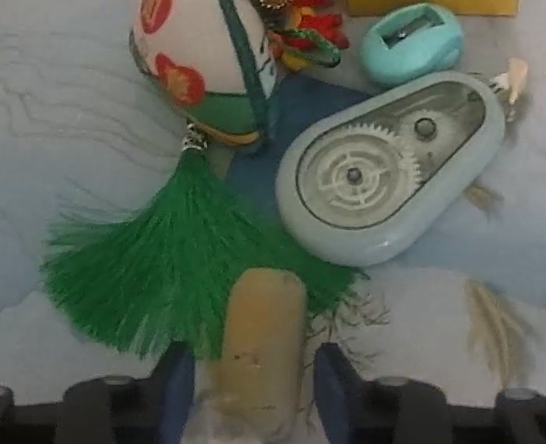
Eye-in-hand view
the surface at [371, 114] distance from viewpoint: 8 inches
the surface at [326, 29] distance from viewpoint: 8 inches
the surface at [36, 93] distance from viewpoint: 10 inches
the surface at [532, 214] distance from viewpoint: 7 inches
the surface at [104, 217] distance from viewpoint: 9 inches
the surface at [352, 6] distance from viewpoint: 9 inches
